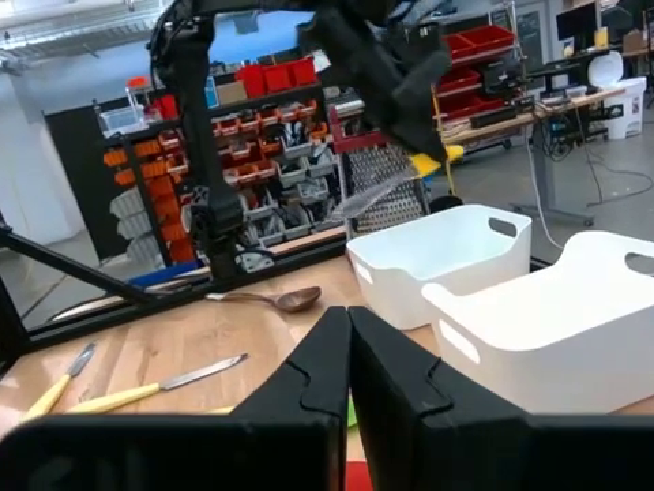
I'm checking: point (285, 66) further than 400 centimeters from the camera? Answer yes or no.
No

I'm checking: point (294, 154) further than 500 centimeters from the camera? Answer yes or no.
No

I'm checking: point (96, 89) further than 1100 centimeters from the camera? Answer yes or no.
No

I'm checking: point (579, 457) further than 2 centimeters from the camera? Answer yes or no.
Yes

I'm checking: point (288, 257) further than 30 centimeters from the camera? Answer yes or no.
Yes

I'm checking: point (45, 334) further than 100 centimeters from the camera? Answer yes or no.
No

